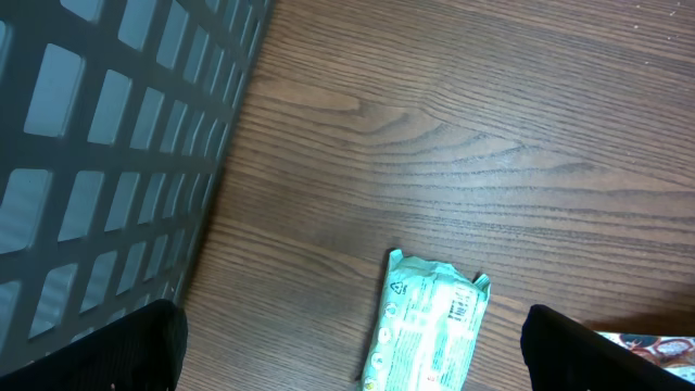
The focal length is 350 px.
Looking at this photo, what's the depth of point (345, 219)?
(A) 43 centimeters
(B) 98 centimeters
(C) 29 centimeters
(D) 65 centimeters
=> (C)
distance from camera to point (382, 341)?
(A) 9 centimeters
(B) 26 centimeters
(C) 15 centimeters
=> (B)
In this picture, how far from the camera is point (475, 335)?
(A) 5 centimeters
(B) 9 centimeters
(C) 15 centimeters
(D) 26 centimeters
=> (D)
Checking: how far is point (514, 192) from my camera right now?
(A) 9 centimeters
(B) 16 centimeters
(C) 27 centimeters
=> (C)
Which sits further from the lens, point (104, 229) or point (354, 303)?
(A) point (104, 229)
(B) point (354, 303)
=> (B)
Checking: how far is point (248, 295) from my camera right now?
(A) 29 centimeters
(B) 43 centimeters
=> (A)
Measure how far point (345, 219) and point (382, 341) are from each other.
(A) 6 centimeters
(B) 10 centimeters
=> (B)
